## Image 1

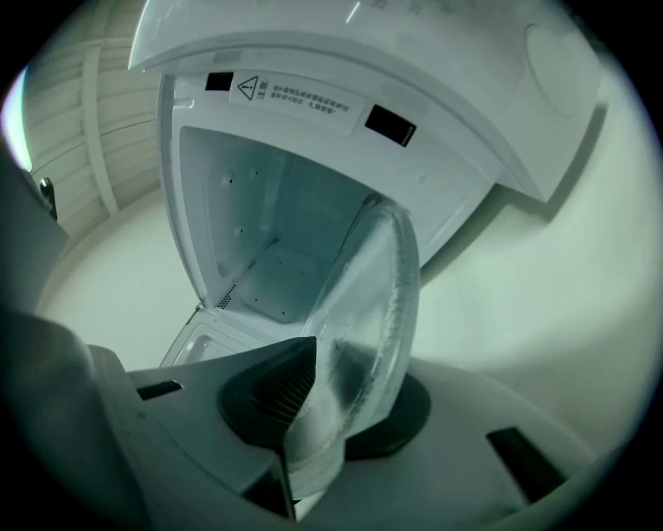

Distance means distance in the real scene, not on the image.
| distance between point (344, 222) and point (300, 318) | 23.5 cm |
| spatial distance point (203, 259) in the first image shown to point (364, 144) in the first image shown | 21.9 cm |
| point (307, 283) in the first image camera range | 39.3 cm |
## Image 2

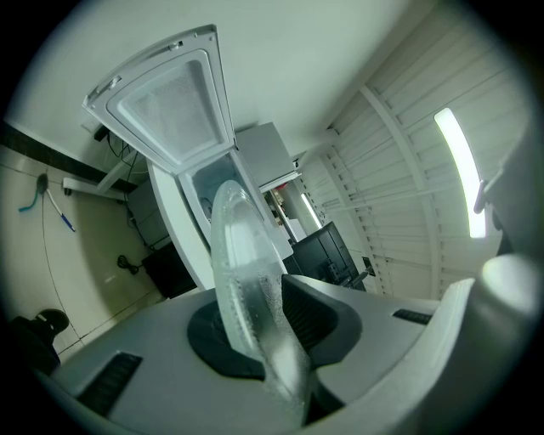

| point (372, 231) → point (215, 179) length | 292.7 cm |
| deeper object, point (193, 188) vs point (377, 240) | point (377, 240) |
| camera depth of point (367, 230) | 238.6 cm |
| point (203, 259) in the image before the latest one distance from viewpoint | 17.2 cm |
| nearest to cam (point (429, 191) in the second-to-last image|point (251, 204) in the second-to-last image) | point (429, 191) in the second-to-last image |
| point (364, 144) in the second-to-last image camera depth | 6.2 cm |
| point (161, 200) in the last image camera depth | 27.6 cm |
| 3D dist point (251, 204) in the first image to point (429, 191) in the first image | 29.9 cm |
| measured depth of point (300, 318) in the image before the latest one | 31.5 cm |
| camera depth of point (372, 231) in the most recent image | 226.1 cm |
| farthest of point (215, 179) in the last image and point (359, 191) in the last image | point (359, 191) in the last image |
